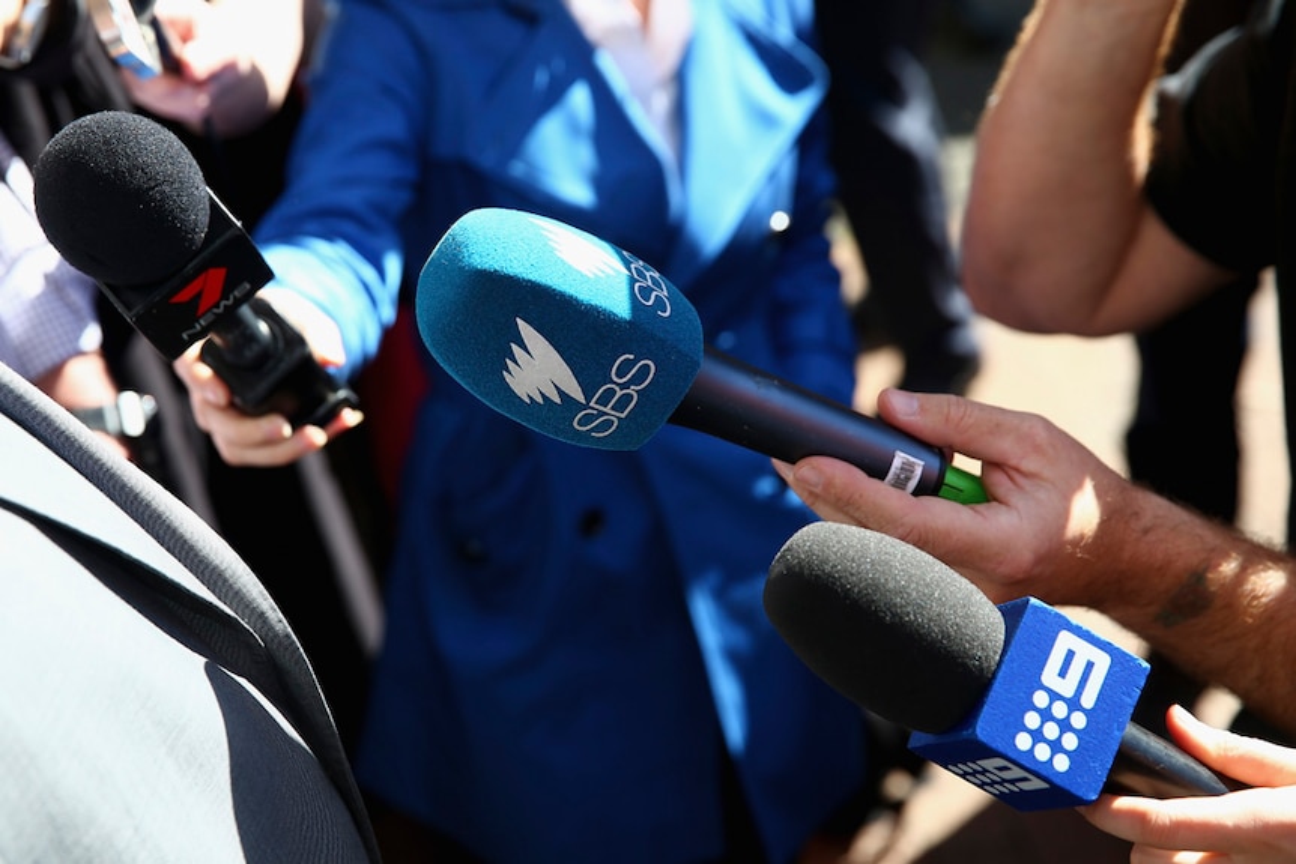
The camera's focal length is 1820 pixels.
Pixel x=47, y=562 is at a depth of 0.625 m.
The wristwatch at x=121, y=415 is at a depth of 0.924 m.
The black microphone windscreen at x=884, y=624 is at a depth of 0.680 m.
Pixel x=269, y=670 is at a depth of 0.713 m.
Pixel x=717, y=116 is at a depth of 1.019 m.
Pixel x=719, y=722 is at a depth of 1.115 m.
